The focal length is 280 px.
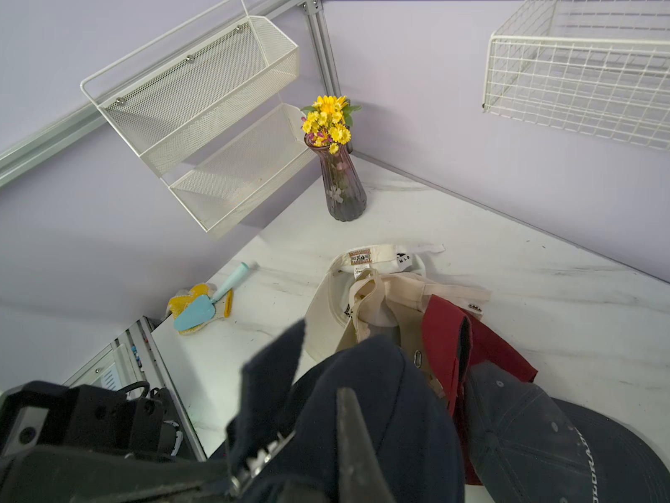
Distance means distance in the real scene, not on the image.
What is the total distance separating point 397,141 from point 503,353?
522 mm

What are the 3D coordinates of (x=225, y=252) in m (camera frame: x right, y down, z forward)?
(-0.307, 0.000, 0.780)

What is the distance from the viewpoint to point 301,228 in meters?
0.74

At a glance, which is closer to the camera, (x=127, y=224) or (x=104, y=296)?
(x=127, y=224)

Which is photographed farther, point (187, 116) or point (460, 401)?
point (187, 116)

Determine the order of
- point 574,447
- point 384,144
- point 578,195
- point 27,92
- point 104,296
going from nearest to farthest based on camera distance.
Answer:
point 574,447
point 27,92
point 578,195
point 104,296
point 384,144

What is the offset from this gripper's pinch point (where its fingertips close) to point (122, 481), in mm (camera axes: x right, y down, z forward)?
(-79, 32, 9)

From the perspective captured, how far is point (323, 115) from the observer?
0.53m

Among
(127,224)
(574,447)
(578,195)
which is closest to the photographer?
(574,447)

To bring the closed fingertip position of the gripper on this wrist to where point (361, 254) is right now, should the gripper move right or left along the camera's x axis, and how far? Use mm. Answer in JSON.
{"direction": "right", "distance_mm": 50}

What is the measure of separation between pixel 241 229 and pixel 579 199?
0.75 m

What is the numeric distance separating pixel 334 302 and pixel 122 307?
1.703ft

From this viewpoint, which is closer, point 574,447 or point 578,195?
point 574,447

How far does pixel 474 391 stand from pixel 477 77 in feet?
1.54

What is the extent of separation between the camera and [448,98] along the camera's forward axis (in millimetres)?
551

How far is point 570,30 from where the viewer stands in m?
0.35

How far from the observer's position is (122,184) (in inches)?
21.23

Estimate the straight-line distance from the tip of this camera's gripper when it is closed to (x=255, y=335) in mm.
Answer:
547

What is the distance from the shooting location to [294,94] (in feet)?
2.33

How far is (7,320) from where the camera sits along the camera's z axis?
1.726ft

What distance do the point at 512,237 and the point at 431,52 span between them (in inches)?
14.60

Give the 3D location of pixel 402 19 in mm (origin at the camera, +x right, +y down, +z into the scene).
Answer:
(124, -400, 512)

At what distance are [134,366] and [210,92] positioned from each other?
58.4cm

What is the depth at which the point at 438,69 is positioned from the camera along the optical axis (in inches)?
20.79

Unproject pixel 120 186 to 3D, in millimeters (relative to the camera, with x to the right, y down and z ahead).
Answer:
(-418, -118, 540)

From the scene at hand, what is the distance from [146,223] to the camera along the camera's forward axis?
60.5 cm

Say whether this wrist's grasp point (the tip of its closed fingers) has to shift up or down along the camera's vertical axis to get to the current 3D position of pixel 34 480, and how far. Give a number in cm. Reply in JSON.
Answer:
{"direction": "down", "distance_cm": 3.3}
